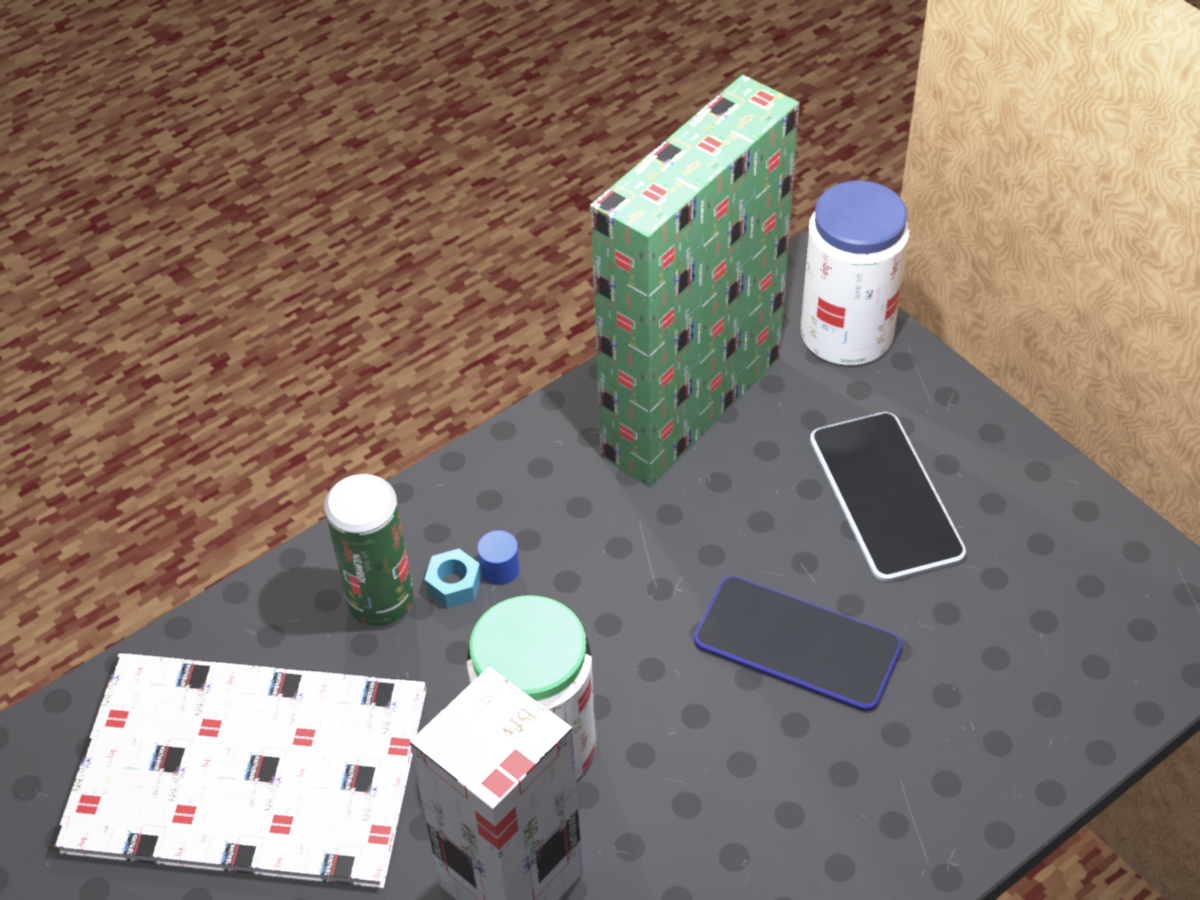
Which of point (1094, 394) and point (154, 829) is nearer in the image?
point (154, 829)

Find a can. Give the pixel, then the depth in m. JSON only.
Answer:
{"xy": [370, 549], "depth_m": 1.343}

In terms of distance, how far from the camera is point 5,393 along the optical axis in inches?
102.37

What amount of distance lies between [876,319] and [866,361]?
0.052 metres

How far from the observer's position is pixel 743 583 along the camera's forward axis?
1434 millimetres

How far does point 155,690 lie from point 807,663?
49.7 cm

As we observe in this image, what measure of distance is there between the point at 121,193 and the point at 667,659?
175.9cm

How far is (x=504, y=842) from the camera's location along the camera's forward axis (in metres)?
1.142

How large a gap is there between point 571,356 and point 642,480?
3.688ft

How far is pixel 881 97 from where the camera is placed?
9.699 ft

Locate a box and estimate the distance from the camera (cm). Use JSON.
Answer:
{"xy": [692, 276], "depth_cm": 137.1}

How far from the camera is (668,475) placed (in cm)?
151.5

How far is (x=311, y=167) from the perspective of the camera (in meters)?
2.885

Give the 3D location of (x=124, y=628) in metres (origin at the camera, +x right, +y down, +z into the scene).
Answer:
(-0.613, 0.230, 2.340)

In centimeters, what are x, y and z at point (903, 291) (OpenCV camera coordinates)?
(31.3, -16.4, 187.4)

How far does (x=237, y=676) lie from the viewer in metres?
1.388

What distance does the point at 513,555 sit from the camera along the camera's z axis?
1429 millimetres

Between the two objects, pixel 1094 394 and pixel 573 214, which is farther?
pixel 573 214

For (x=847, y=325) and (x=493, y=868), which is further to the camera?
(x=847, y=325)
